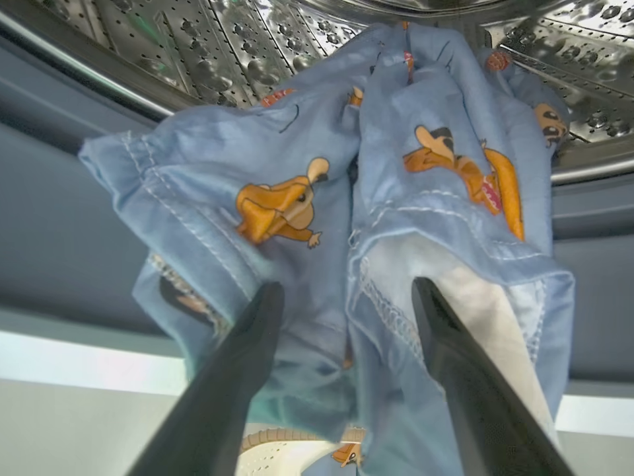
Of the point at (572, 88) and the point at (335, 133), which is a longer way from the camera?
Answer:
I'd go with the point at (572, 88).
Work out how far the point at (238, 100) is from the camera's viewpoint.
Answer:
That's 268 mm.
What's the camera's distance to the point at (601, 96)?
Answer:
Maybe 222 mm.
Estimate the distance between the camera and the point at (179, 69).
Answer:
The point at (179, 69) sits about 241 mm away.
